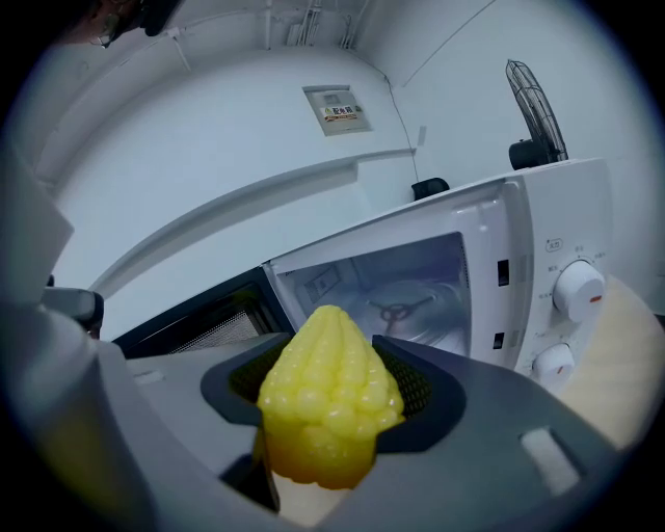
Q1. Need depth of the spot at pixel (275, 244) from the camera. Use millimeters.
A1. 1057 mm.

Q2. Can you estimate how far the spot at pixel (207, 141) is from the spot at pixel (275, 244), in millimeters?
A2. 880 mm.

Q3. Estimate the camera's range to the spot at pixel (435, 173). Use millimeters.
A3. 1111 mm.

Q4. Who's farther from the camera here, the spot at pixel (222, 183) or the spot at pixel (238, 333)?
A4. The spot at pixel (222, 183).

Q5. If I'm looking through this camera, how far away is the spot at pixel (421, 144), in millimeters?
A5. 1093 mm.

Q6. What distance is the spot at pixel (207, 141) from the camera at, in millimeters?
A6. 725 mm.

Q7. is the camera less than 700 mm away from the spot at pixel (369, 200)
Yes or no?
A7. No.

